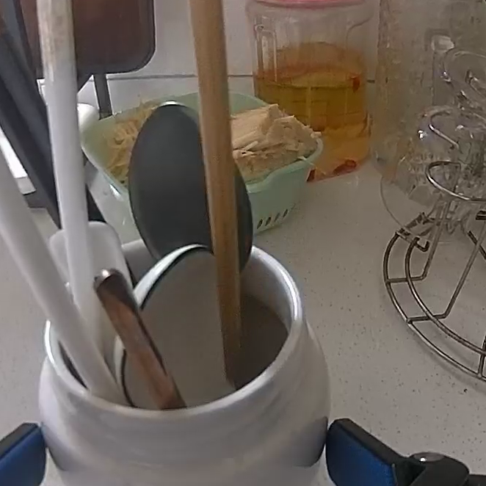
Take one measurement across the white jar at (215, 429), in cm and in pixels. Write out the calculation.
Physical span ≈ 6.5 cm
Endpoints: (66, 485), (328, 387)
Span in pixels = sqrt((328 - 66)^2 + (485 - 387)^2) = 280 px
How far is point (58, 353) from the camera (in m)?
0.113
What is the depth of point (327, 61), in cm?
35.8
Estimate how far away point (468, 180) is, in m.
0.270
